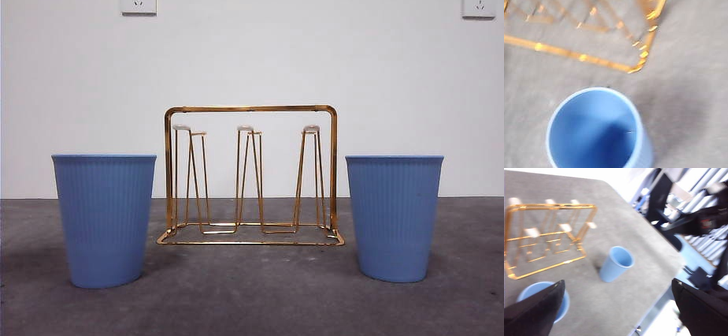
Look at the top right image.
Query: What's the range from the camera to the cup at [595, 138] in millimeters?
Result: 345
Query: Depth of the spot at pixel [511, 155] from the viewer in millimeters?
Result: 408
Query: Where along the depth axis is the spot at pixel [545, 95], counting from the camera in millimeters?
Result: 424
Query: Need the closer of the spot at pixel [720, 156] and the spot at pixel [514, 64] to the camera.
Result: spot at pixel [720, 156]
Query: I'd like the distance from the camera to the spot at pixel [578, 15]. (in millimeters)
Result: 450
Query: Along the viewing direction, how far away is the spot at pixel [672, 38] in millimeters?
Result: 397
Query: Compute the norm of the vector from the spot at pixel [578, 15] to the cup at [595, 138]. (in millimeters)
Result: 180
